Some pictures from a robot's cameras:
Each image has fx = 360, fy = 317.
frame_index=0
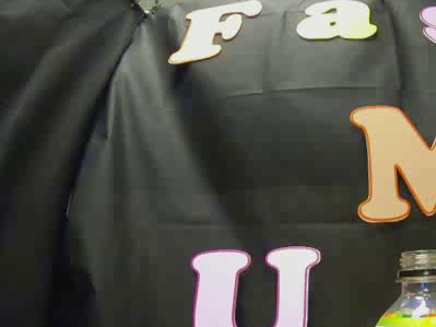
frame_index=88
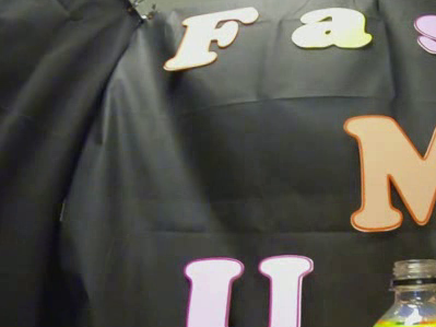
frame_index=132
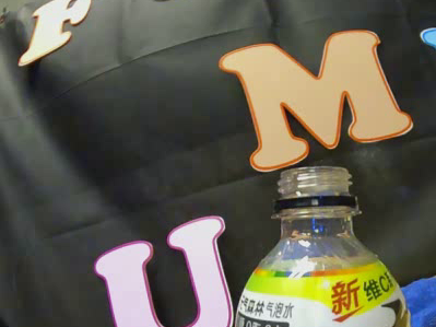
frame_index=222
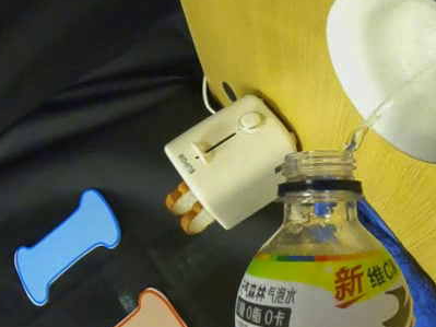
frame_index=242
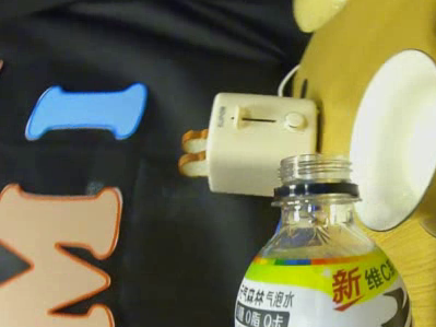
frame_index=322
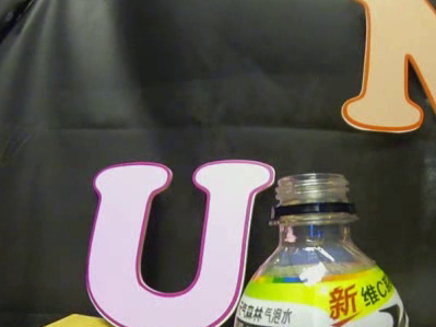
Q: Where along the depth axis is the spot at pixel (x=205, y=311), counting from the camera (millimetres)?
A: 421mm.
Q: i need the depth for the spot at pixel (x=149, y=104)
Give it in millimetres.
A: 530mm.
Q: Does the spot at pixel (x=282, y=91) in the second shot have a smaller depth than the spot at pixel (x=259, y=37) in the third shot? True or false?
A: False.
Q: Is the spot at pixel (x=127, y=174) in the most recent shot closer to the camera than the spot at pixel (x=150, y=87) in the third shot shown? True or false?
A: True.
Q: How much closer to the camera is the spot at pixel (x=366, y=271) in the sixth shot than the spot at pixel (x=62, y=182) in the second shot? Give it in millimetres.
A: 760mm.
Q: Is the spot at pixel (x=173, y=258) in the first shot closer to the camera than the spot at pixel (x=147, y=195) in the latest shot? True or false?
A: False.
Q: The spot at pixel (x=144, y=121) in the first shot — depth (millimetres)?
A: 929mm.
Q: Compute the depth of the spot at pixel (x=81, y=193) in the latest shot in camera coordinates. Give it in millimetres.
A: 539mm.
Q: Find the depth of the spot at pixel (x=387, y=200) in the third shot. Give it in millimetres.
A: 601mm.
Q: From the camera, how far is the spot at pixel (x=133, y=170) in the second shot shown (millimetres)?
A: 874mm.
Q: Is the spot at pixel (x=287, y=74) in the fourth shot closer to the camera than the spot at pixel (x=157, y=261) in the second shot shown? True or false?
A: True.
